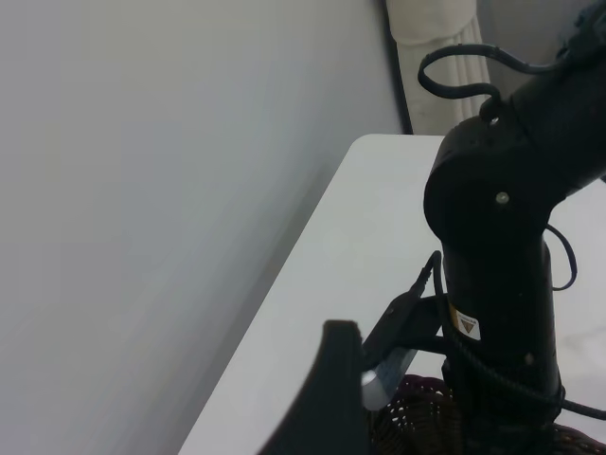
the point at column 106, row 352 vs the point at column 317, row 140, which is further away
the point at column 317, row 140

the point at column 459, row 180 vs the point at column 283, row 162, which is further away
the point at column 283, row 162

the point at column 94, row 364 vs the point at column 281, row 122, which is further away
the point at column 281, row 122

